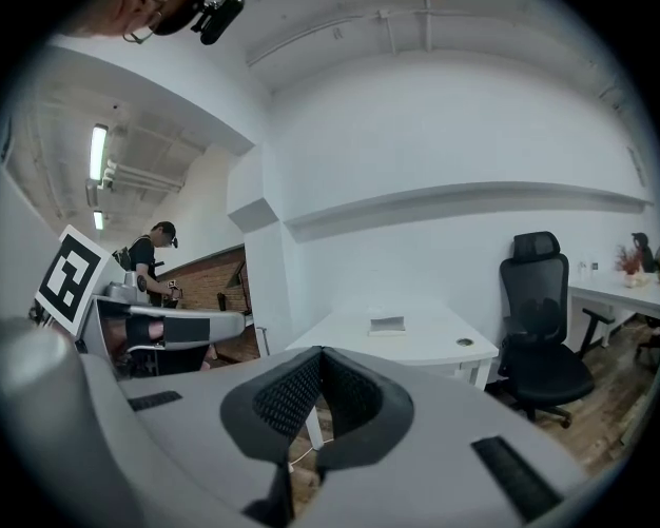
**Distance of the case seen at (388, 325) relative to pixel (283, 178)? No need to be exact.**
122 cm

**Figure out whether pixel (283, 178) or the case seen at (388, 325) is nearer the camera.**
the case seen at (388, 325)

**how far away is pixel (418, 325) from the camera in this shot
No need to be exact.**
71 cm

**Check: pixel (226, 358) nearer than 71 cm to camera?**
no

